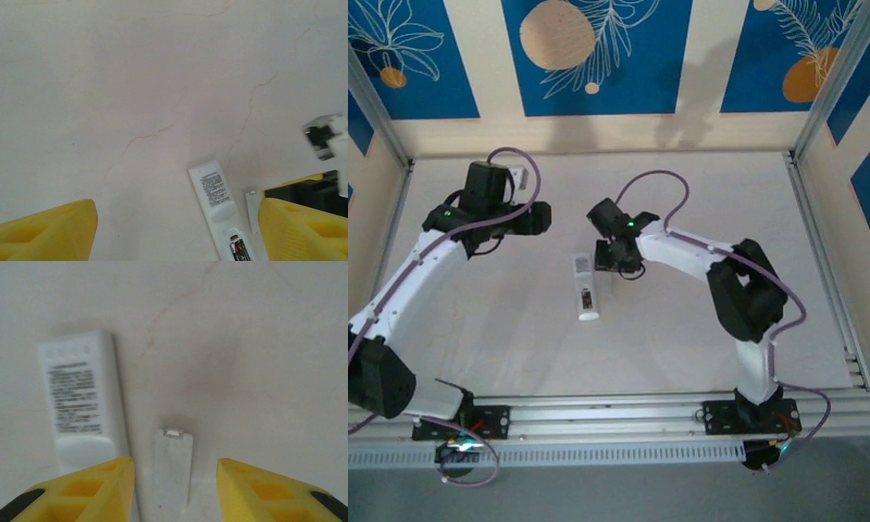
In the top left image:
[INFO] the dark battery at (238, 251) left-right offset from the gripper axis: 84 millimetres to the right
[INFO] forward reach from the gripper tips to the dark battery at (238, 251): 118 millimetres
